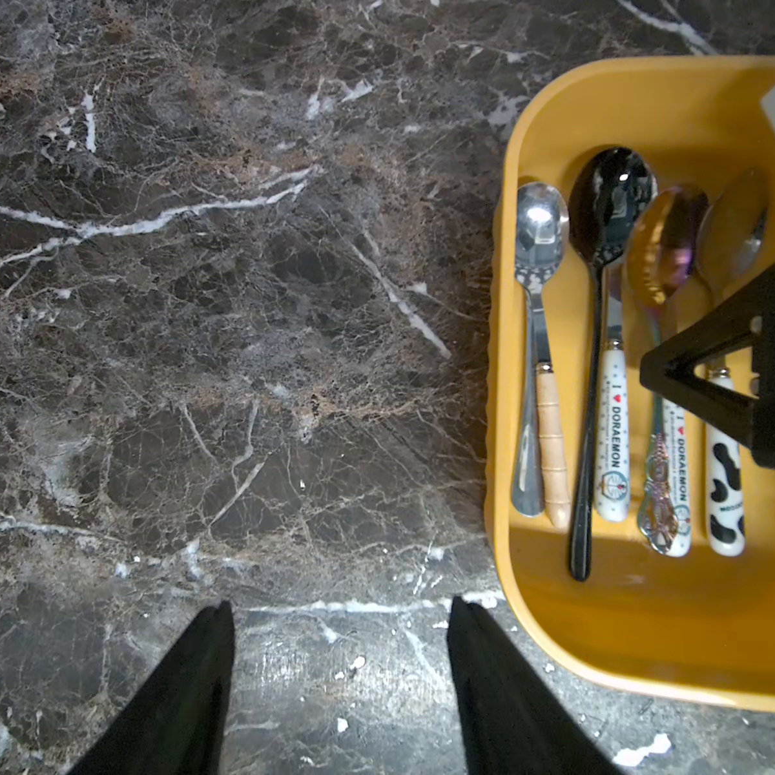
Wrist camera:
Operator: How far sideways must you move the gripper to be aligned with the shiny steel spoon seen at [613, 192]? Round it.
Robot: Right 14 cm
Operator: Determine if the end effector, advanced 10 cm along its pointing direction, would still be short of the shiny steel spoon seen at [613, 192]. Yes or no?
Robot: Yes
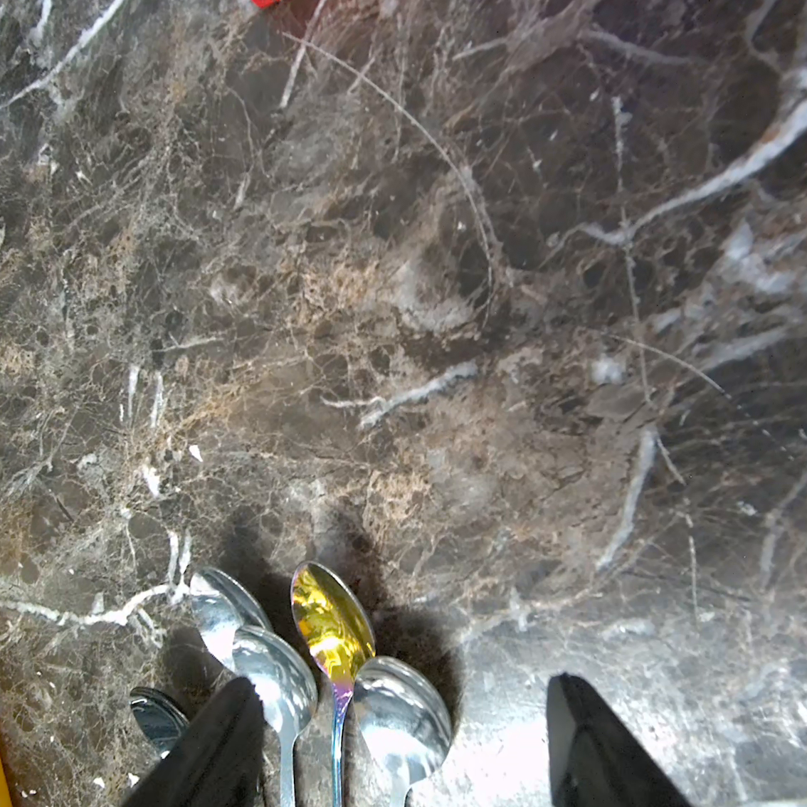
Operator: How far sideways must you move the gripper to be aligned with the all-metal spoon seen at [266, 657]? Round it.
Robot: Left 5 cm
Operator: Determine if the end effector, advanced 1.6 cm along its pointing direction, would still be short of the shiny steel spoon seen at [403, 722]. Yes or no?
Robot: Yes
